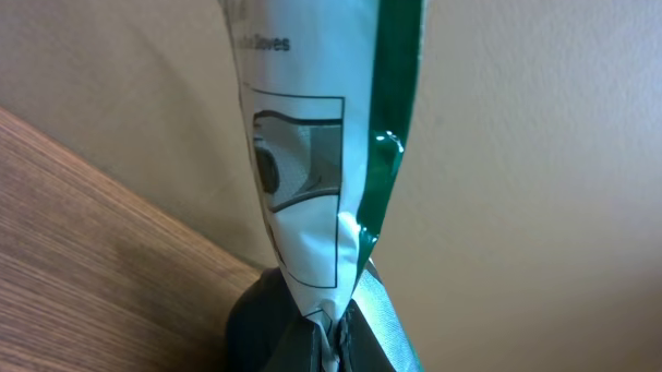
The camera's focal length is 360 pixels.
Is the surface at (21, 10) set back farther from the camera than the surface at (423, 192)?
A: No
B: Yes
A
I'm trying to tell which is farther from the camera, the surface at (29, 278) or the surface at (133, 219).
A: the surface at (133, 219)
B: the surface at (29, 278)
A
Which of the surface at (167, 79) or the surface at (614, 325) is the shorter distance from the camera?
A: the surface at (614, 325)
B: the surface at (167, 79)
B
